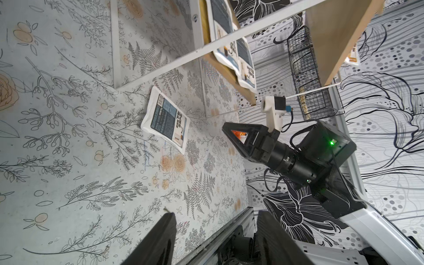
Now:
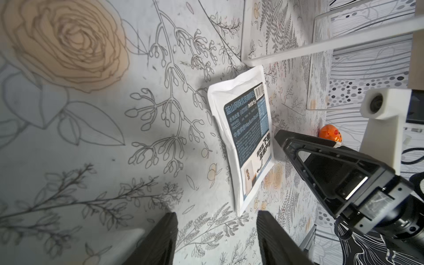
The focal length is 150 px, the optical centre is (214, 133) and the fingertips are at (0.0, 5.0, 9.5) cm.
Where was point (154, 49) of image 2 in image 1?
[36, 88]
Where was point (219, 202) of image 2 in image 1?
[109, 175]
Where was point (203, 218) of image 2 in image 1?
[95, 185]
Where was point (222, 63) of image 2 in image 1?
[97, 91]
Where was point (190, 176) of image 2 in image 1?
[77, 157]
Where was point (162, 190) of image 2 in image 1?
[53, 163]
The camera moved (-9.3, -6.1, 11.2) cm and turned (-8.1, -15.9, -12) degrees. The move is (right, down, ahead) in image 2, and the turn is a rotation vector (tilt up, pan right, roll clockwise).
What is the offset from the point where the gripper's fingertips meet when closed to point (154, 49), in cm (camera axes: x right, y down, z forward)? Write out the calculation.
Match in image 1: (36, 88)
Lens distortion: small
Corrected for the turn = (36, 88) rotated by (8.1, 15.9, 12) degrees = (118, 50)
Shift in x = 118 − 154 = -36 px
Pixels from centre = 118 − 214 = -96 px
Depth = (focal length × move right − pixels from centre × move ahead) / shift = (150 × (-9.3) − (-96) × 11.2) / (-36) = (-1395 − (-1075.2)) / (-36) = -319.8 / (-36) = 8.9 cm
Right of the camera ≈ -3.6 cm
Down from the camera ≈ -4.7 cm
Offset = (right, down, depth) − fingertips = (-3.6, -4.7, 8.9) − (0.0, 5.0, 9.5) = (-3.6, -9.7, -0.6) cm
Would the fingertips close on that exact spot? no
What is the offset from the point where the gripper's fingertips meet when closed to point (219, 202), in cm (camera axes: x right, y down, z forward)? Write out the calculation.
Match in image 1: (109, 175)
Lens distortion: small
Corrected for the turn = (109, 175) rotated by (8.1, 15.9, 12) degrees = (160, 134)
Shift in y = 134 − 202 = -68 px
Pixels from centre = 134 − 133 = 1 px
Depth = (focal length × move down − pixels from centre × move ahead) / shift = (150 × (-6.1) − 1 × 11.2) / (-68) = (-915 − 11.2) / (-68) = -926.2 / (-68) = 13.6 cm
Right of the camera ≈ 0.4 cm
Down from the camera ≈ 5.9 cm
Offset = (right, down, depth) − fingertips = (0.4, 5.9, 13.6) − (0.0, 5.0, 9.5) = (0.4, 0.9, 4.1) cm
Would the fingertips close on that exact spot? no
